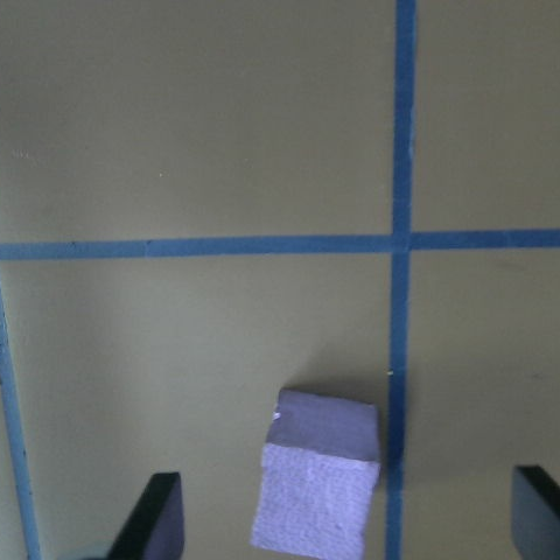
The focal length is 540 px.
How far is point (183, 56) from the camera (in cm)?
29.6
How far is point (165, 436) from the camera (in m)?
0.349
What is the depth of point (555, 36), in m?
0.277
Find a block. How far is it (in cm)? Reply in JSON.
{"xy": [319, 484], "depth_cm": 27.6}
